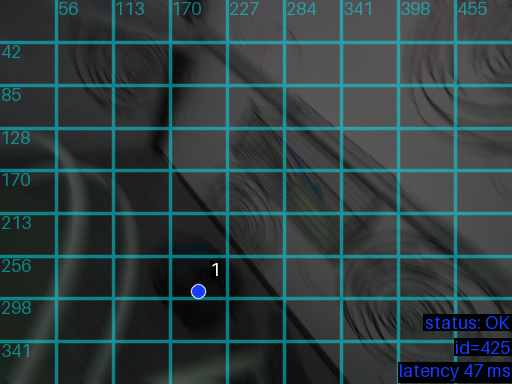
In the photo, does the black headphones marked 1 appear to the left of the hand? Yes.
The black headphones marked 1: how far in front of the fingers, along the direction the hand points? Roughly 24.5 cm.
